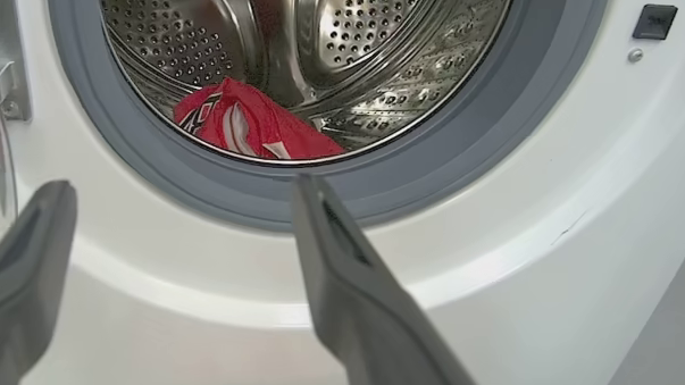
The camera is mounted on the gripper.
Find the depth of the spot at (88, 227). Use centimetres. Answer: Approximately 37.0 centimetres
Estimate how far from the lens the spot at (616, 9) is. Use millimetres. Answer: Approximately 372 millimetres
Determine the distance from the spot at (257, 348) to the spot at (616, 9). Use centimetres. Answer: Approximately 33.6 centimetres
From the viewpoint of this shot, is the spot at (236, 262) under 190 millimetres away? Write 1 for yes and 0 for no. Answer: 0
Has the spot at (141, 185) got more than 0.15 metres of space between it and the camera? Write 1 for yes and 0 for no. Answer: 1
